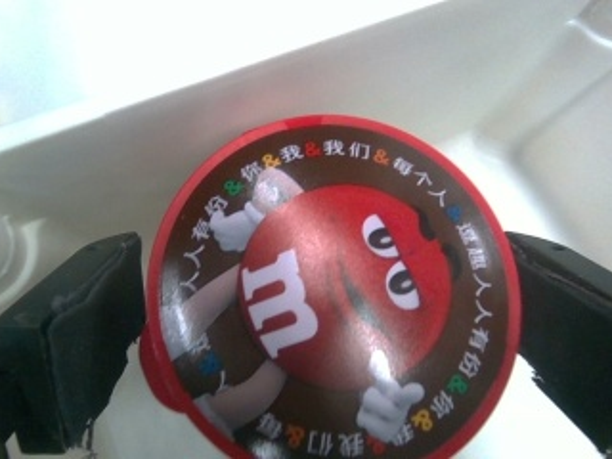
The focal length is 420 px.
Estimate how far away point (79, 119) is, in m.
0.070
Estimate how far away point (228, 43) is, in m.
0.173
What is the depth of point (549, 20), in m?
0.108
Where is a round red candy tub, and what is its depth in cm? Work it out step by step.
Position in the image: (327, 287)
Edges: (148, 285), (517, 285)
Size in the image = 517 - 148 = 369 px
Real size ~ 6.4 cm
Depth = focal length * real size / size in the image = 420 * 6.4 / 369 = 7.3 cm
